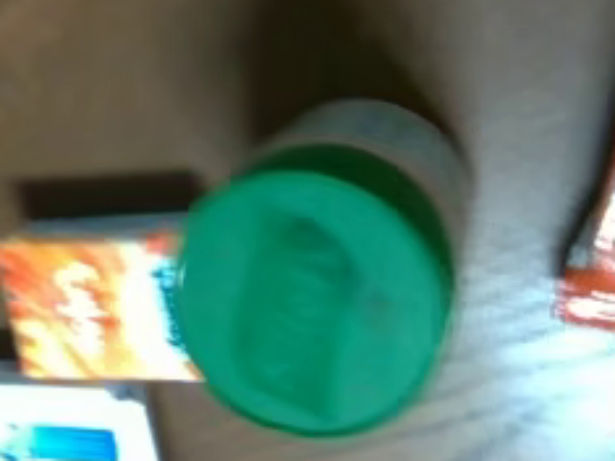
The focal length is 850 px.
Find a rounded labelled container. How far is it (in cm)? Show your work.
Pixel: (325, 239)
Edges: (184, 248), (454, 282)
Span in the image = √((454 − 184)² + (282 − 248)²) = 272 px
Real span ≈ 6.0 cm
Depth = focal length × real span / span in the image = 850 × 6.0 / 272 = 18.8 cm
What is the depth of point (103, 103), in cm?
28.1
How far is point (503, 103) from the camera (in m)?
0.240
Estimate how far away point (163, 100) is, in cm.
27.3
